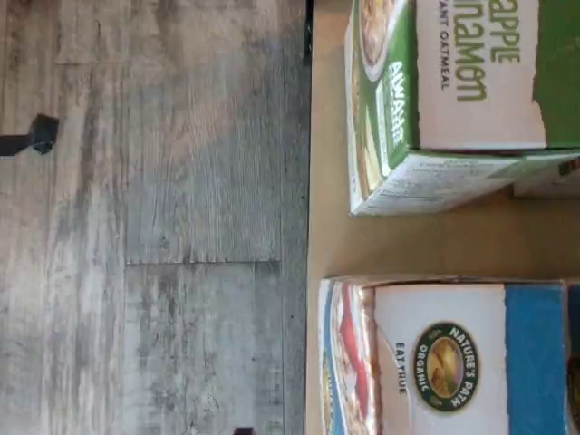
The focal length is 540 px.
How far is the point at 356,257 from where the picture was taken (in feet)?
1.234

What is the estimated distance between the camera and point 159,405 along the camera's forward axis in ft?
1.482

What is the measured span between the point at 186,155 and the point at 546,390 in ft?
1.194

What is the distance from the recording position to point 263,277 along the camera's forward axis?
458 mm

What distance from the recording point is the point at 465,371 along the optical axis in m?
0.176

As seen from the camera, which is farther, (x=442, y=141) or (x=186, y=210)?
(x=186, y=210)

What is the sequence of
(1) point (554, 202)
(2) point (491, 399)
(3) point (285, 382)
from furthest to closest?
(3) point (285, 382)
(1) point (554, 202)
(2) point (491, 399)

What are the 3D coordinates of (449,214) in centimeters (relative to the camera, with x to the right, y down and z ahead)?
(10.4, -0.9, 37.5)

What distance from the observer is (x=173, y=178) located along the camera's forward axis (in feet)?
1.544

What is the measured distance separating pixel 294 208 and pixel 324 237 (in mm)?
88

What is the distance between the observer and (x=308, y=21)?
408 millimetres

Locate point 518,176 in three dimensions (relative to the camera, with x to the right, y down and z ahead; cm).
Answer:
(9.0, -2.1, 22.4)

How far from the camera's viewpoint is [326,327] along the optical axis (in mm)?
282

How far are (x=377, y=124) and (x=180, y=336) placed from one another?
29.3 cm

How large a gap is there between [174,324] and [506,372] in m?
0.331

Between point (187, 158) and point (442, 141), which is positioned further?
point (187, 158)

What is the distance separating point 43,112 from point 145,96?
0.302 ft

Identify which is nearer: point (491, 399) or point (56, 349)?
point (491, 399)

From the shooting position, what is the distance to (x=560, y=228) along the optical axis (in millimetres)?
373

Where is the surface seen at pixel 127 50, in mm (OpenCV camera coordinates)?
(-150, -156, 486)

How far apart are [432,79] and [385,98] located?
0.097 ft

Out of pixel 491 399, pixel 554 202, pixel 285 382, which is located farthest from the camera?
pixel 285 382

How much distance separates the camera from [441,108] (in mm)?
180
